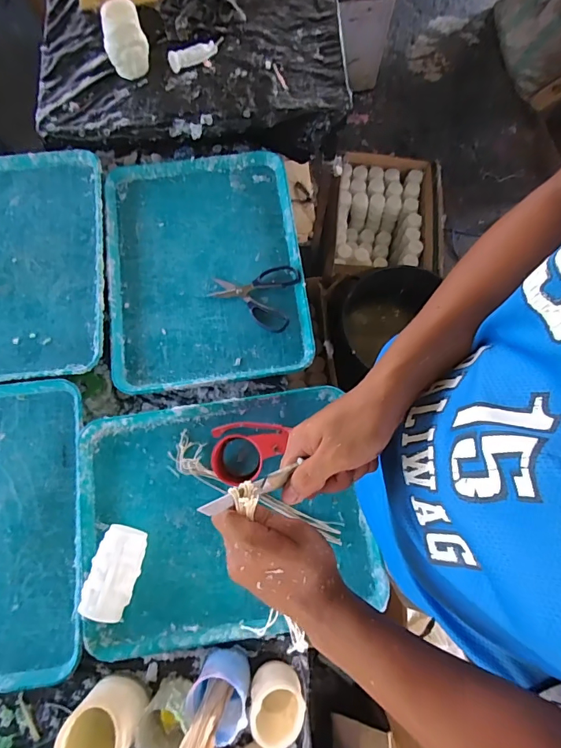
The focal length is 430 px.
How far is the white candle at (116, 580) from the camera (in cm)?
62.1
